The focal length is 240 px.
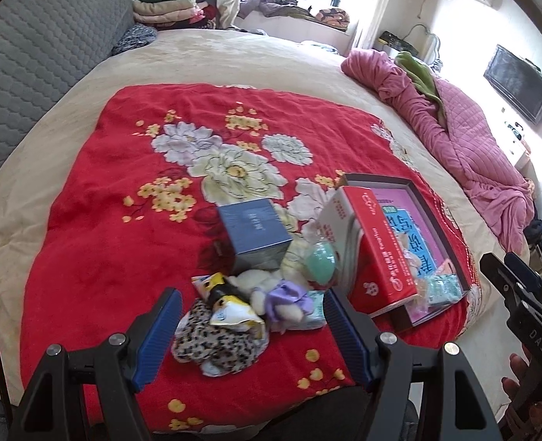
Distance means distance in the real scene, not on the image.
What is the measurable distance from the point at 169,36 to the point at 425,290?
1.636 meters

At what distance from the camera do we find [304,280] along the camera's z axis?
32.8 centimetres

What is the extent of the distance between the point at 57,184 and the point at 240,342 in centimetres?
41.4

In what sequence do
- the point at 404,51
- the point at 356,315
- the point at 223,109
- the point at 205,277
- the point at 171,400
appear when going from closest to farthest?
the point at 356,315
the point at 171,400
the point at 205,277
the point at 223,109
the point at 404,51

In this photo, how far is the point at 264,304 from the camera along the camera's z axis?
0.242 m

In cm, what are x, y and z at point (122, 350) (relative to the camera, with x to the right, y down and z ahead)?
(-5.2, 4.7, 6.4)

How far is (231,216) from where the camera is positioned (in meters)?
0.290

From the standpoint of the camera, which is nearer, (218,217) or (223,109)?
(218,217)

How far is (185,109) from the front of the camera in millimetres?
497

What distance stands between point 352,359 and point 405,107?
3.734 ft

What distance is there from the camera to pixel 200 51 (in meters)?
0.858

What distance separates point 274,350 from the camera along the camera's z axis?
253mm

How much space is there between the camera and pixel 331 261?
30.2 cm

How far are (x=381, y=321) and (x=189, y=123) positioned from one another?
53.3 centimetres

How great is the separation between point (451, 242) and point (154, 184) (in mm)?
655

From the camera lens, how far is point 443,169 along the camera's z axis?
72.7 centimetres

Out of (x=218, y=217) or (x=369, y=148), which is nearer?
(x=218, y=217)

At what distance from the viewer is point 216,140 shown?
1.508 ft

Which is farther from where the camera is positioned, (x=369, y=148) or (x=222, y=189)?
(x=369, y=148)

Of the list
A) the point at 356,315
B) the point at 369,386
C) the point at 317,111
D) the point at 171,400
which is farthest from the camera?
the point at 317,111

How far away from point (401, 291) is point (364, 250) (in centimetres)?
7.1

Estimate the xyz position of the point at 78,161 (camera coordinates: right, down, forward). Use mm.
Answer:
(-340, -109, 314)

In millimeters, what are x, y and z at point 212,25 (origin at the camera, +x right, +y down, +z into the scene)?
(-422, -1535, 1360)
